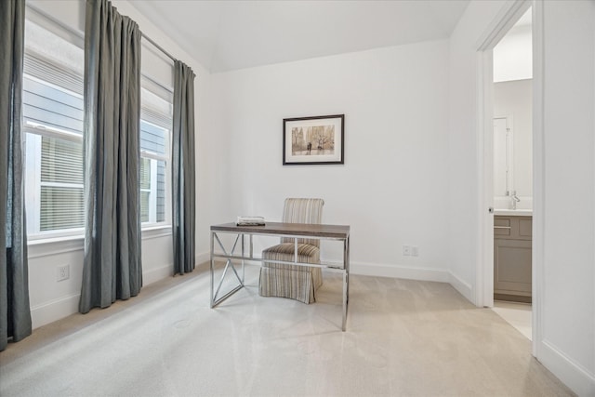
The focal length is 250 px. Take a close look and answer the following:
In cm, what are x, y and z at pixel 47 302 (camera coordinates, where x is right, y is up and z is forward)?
(-184, -77, 181)

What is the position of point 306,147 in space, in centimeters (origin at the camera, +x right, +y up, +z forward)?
(12, 68, 327)

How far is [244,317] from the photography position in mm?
1916

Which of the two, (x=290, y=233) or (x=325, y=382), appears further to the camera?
(x=290, y=233)

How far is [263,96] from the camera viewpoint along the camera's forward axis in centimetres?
346

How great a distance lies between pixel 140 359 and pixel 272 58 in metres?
3.48

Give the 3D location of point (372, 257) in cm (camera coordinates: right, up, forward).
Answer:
(93, -73, 305)

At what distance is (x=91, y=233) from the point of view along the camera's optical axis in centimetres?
199

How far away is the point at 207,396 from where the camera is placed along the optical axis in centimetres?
114

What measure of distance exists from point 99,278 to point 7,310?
0.53 m

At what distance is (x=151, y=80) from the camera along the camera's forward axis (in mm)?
2762

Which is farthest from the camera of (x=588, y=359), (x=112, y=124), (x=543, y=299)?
(x=112, y=124)

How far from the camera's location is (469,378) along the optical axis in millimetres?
1274

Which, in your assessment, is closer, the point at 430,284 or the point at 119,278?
the point at 119,278

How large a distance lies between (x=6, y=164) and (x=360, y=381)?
238 centimetres

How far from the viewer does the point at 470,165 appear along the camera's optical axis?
2340 mm

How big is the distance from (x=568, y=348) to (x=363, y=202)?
206cm

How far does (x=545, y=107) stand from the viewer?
138 cm

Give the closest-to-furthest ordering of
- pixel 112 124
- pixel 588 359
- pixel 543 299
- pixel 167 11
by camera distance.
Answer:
pixel 588 359, pixel 543 299, pixel 112 124, pixel 167 11

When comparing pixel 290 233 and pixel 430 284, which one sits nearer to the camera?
pixel 290 233

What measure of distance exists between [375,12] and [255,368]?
3509mm

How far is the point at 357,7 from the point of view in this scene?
2.77 metres

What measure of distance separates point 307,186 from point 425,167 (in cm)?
144
